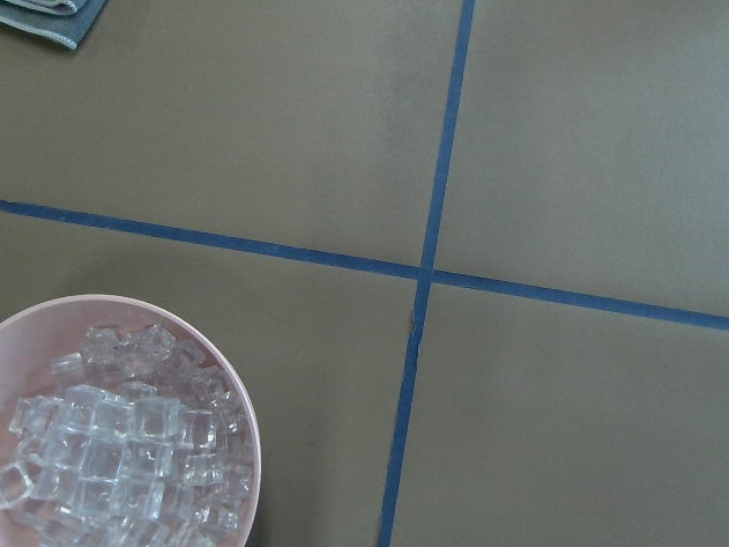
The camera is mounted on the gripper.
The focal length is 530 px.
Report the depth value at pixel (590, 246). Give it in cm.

Roughly 41.6 centimeters

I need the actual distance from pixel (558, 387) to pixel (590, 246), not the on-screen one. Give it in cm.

Roughly 11.2 centimeters

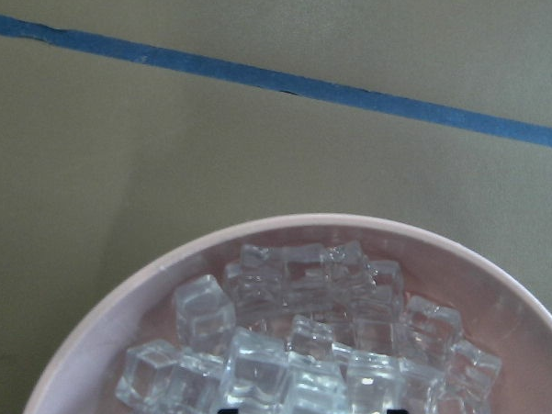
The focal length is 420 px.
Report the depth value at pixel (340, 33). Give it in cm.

Roughly 22.4 centimeters

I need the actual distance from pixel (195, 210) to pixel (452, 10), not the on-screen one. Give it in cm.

Roughly 17.5 centimeters

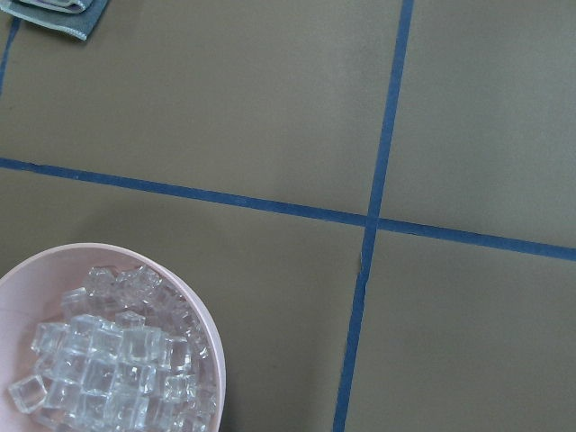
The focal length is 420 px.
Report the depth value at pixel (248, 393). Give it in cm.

Roughly 36.6 centimeters

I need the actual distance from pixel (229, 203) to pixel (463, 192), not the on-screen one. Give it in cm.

Roughly 21.0 centimeters

